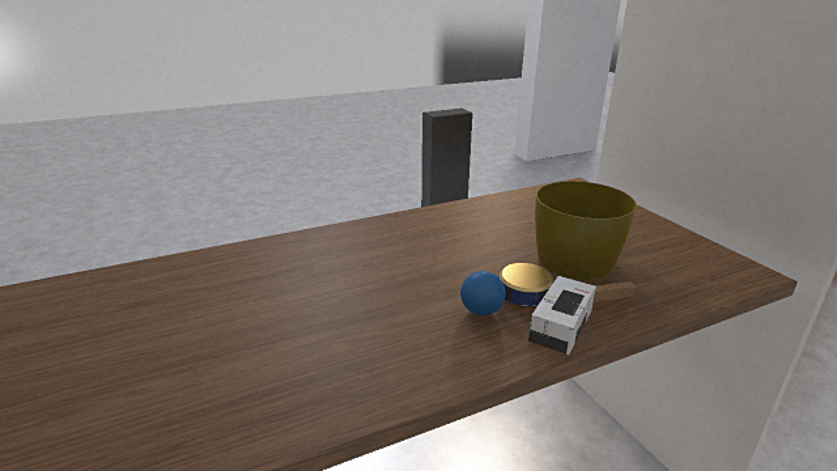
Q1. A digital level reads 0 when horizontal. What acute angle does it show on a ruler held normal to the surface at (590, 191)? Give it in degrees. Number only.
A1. 3

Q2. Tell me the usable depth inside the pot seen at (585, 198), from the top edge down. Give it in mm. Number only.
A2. 115

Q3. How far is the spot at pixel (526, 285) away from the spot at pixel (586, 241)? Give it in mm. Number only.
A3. 130

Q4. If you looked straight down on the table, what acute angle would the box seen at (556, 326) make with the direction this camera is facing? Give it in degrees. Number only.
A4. 30

